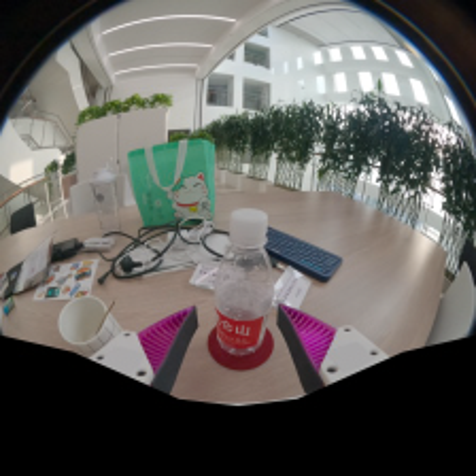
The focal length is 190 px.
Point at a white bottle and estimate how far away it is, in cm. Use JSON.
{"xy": [243, 285], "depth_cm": 14.3}
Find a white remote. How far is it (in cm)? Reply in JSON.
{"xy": [92, 243], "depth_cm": 38.5}
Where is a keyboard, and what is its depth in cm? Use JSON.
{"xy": [317, 264], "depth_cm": 36.9}
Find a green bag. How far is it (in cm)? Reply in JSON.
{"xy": [175, 183], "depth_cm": 48.0}
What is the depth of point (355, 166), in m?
1.777
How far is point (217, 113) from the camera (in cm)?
597.7
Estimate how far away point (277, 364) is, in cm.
18.8
